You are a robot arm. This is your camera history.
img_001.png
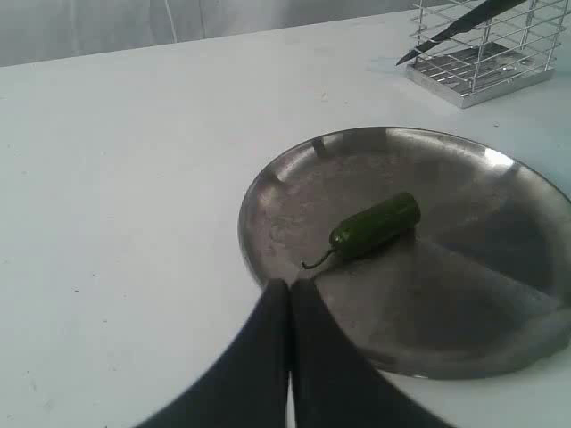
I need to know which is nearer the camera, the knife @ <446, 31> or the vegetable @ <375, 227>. the vegetable
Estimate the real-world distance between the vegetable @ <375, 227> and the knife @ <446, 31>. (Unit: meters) 0.338 meters
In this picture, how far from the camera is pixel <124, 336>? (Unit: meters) 0.267 meters
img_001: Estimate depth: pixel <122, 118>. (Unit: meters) 0.505 meters
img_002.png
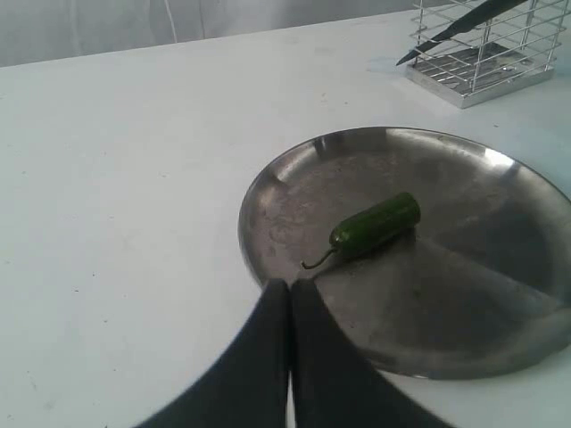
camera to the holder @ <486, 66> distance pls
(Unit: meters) 0.578 meters
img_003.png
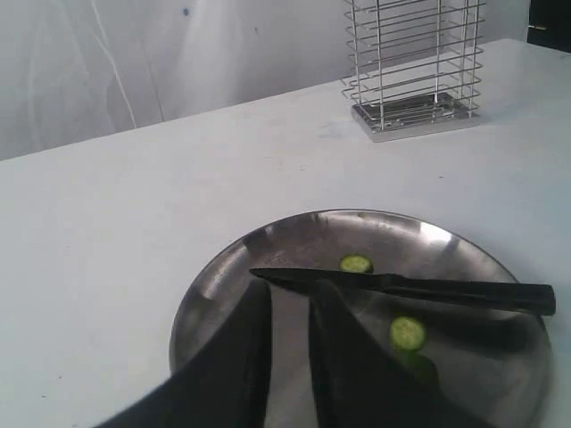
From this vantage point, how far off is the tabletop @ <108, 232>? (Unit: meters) 0.457 meters
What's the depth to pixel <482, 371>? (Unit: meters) 0.277 meters
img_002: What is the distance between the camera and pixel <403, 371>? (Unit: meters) 0.238 meters
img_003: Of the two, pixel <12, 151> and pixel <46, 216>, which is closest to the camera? pixel <46, 216>
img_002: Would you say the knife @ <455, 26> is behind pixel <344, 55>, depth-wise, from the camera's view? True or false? false
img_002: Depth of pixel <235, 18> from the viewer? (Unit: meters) 0.731 meters
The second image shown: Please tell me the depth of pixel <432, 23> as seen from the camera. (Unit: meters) 0.747 meters
